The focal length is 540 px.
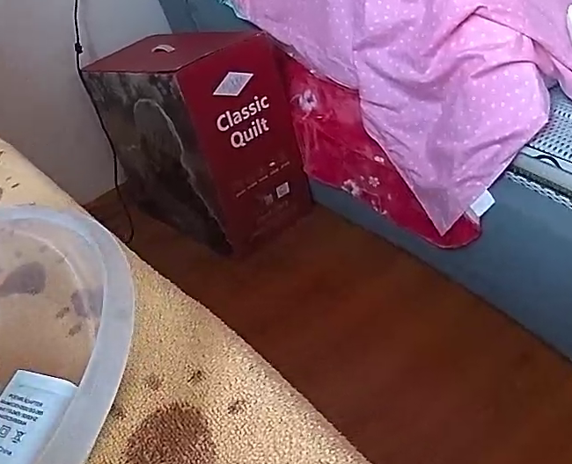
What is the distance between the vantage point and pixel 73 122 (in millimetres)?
1557

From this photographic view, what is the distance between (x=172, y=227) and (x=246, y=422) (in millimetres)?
1439

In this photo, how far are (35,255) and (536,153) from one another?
877mm

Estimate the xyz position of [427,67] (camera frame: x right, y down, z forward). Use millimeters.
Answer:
(270, -310, 954)

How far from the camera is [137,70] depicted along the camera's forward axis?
4.077 ft

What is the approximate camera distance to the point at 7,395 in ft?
0.511

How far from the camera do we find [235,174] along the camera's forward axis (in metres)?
1.308

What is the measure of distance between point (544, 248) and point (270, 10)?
0.820 m

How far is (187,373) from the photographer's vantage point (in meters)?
0.185

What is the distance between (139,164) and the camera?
1503mm

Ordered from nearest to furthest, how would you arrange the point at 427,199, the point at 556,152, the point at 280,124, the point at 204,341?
1. the point at 204,341
2. the point at 556,152
3. the point at 427,199
4. the point at 280,124

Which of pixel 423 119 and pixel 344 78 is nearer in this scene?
pixel 423 119

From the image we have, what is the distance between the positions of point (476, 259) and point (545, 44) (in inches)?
18.13

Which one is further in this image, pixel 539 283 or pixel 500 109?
pixel 539 283

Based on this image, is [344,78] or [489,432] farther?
[344,78]

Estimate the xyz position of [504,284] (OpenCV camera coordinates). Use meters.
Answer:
(0.450, 0.083, 1.045)

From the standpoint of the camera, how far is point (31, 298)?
0.236m

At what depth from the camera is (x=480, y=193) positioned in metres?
0.980

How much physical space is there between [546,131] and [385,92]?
32.4cm

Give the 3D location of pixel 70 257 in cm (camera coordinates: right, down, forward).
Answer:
(-10.7, 1.1, 25.7)

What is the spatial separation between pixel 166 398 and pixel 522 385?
0.937 m

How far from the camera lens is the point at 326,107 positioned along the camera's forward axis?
1292 mm

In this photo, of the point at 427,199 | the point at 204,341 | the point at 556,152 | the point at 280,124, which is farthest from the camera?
the point at 280,124
